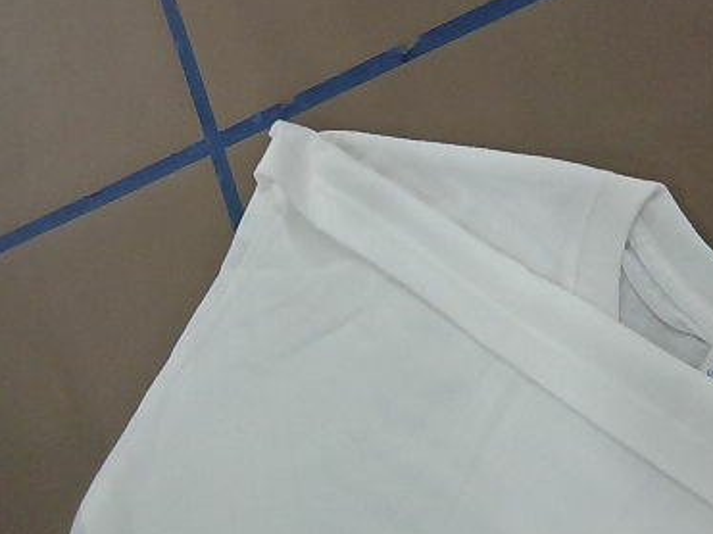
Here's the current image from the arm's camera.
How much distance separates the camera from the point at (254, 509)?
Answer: 499 millimeters
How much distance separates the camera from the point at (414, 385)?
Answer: 447 millimeters
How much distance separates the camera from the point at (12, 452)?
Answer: 590 millimeters
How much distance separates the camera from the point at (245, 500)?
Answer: 502 millimeters
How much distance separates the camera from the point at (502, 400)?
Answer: 426 millimeters
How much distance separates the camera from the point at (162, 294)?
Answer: 523 millimeters
